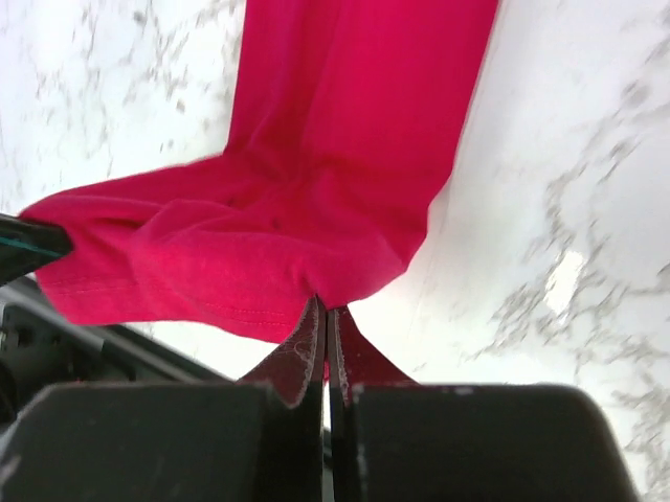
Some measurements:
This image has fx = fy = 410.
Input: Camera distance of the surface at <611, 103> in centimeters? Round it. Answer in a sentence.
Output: In camera coordinates, the surface at <611, 103> has a depth of 23 centimetres.
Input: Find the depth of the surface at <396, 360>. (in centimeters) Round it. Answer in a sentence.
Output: From the lens, the surface at <396, 360> is about 30 centimetres away.
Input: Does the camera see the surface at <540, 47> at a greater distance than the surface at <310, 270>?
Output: yes
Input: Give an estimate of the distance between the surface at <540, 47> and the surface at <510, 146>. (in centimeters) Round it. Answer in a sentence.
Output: A straight line from the surface at <540, 47> to the surface at <510, 146> would be 6 centimetres long.
